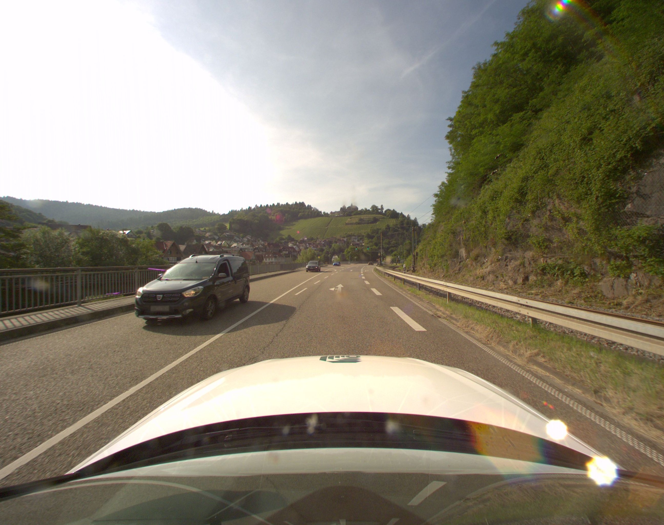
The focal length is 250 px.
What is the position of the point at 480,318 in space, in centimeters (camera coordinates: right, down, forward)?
(319, 125, 549)

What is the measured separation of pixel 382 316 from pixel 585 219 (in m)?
10.3

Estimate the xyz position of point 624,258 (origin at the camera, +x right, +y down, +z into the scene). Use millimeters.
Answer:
(11443, -91, 9886)

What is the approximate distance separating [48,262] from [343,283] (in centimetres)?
5427

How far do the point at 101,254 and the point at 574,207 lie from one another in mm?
67705

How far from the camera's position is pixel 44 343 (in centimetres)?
484

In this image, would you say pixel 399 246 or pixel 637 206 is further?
pixel 399 246

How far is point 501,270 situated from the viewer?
16.5m

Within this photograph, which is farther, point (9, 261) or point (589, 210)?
point (9, 261)

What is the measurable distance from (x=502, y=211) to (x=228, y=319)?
694 inches

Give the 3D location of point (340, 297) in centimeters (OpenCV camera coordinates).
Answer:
(14, 157, 1085)

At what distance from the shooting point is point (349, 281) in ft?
65.2

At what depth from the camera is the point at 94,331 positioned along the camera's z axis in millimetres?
5698

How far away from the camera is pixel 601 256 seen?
10.5 m

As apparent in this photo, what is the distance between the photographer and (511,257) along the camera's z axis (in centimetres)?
1584

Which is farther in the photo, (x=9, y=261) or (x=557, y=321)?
(x=9, y=261)

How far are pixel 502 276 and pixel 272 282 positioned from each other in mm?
15888

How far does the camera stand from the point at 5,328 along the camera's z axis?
5.32 m

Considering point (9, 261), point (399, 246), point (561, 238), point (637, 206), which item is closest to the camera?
point (637, 206)

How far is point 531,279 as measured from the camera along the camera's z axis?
13.8 meters

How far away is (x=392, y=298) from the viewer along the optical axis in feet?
34.2

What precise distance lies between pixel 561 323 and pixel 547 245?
40.9 feet

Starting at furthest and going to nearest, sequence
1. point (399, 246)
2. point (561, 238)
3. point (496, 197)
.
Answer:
point (399, 246)
point (496, 197)
point (561, 238)
